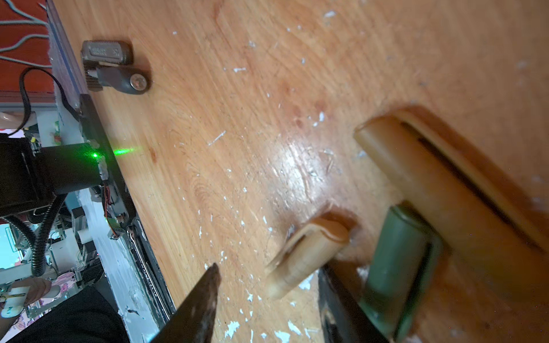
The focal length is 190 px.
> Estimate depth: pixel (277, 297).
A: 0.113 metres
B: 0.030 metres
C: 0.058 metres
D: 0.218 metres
A
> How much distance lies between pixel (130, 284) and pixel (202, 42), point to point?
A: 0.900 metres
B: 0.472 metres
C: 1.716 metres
B
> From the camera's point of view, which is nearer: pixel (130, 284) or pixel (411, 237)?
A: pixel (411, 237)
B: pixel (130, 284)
A
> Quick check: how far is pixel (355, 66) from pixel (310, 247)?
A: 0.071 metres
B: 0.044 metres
A
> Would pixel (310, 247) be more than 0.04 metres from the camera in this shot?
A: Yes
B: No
A
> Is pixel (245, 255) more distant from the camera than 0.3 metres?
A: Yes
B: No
B
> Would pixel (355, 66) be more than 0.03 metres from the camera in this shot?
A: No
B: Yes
B
